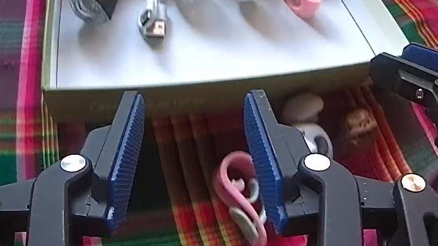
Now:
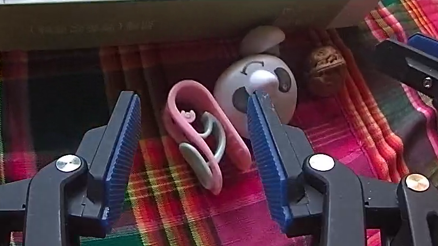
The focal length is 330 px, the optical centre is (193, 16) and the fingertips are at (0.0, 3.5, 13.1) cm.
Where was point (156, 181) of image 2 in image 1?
[207, 239]
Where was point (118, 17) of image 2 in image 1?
[172, 93]
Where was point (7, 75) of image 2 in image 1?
[66, 145]
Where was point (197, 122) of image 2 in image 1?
[245, 189]
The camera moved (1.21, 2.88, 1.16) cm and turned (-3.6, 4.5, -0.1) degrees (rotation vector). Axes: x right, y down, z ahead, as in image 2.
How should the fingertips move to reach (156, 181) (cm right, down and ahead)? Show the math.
Match in image 1: (207, 239)
Lens distortion: too large to triangulate
Depth by eye ≈ 12.9 cm
Right of the camera ≈ -1.6 cm
Down from the camera ≈ 7.2 cm
From the fingertips = (right, down, depth) − fingertips = (-1.6, 7.2, 12.9) − (0.0, 3.5, 13.1) = (-1.6, 3.7, -0.2) cm
Between the fingers? no
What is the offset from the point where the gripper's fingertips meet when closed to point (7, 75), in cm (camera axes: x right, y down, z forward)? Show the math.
Match in image 1: (66, 145)
Lens distortion: too large to triangulate
Depth by eye ≈ 14.1 cm
Right of the camera ≈ -9.1 cm
Down from the camera ≈ 2.9 cm
From the fingertips = (right, down, depth) − fingertips = (-9.1, 2.9, 14.1) − (0.0, 3.5, 13.1) = (-9.1, -0.6, 1.0) cm
Between the fingers? no
